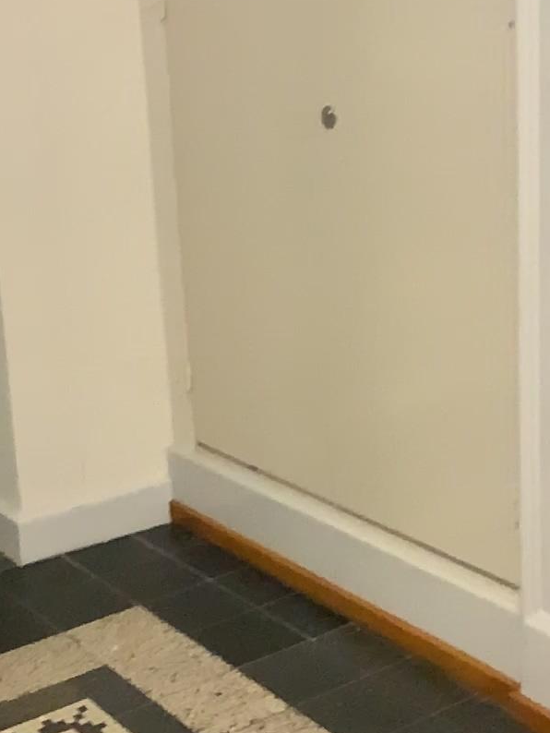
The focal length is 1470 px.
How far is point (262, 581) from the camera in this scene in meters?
3.59

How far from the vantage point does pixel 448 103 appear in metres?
2.78

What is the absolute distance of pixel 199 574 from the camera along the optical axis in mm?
3640

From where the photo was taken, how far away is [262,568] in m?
3.64

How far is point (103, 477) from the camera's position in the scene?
3.86 m

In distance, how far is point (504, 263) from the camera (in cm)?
275

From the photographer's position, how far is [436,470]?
305 centimetres

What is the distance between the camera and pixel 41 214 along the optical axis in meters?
3.60

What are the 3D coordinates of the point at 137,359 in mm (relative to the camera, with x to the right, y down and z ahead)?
(-357, -17, 3829)

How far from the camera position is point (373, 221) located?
3043mm
